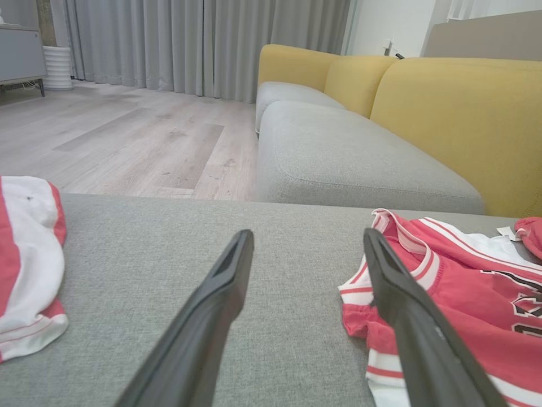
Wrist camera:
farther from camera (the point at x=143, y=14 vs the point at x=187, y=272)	the point at x=143, y=14
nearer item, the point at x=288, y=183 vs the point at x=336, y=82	the point at x=288, y=183
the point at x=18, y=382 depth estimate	152 mm
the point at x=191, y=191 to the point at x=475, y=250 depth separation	908 mm
